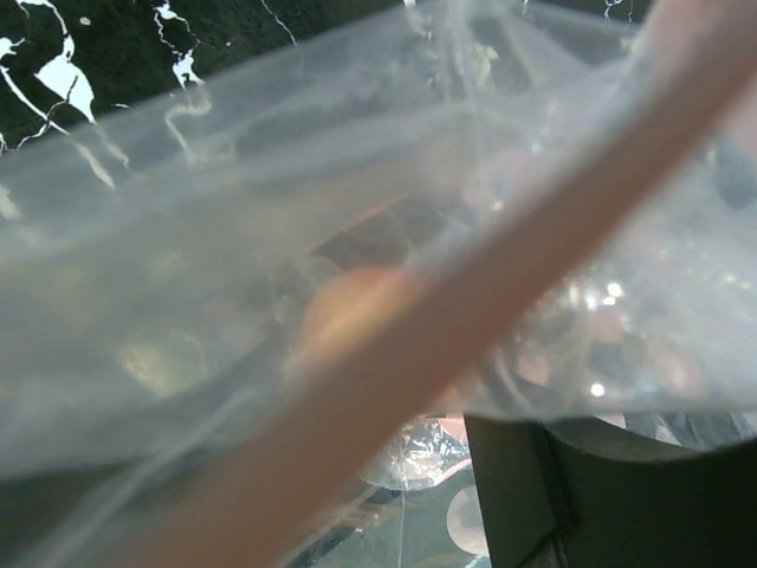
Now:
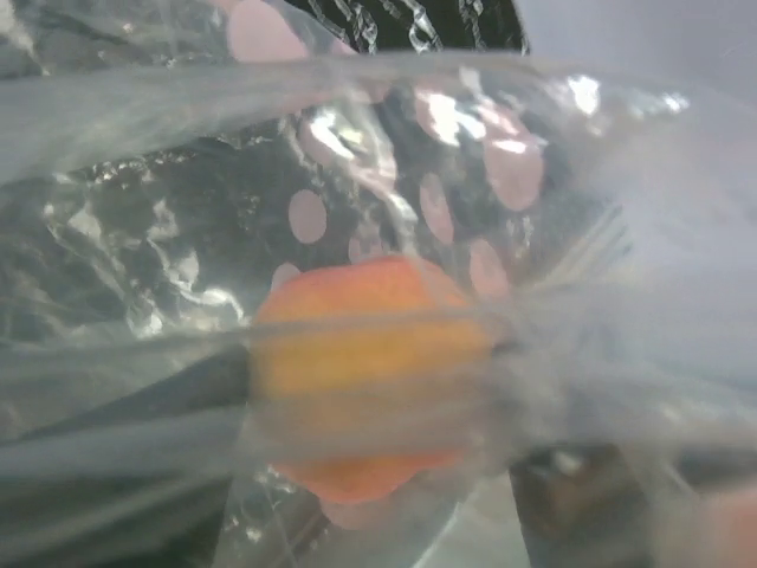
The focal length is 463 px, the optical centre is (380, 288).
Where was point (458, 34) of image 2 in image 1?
out of view
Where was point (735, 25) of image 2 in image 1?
out of view
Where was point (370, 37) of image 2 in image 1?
out of view
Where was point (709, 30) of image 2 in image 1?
out of view
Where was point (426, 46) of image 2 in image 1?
out of view
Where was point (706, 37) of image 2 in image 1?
out of view
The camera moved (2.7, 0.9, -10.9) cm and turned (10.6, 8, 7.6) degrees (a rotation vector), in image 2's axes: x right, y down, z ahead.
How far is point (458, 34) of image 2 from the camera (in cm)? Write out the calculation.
In image 1: out of view, so can't triangulate
Depth by eye: about 41.1 cm
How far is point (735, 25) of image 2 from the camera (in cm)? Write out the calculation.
In image 1: out of view, so can't triangulate
Depth by eye: about 39.2 cm
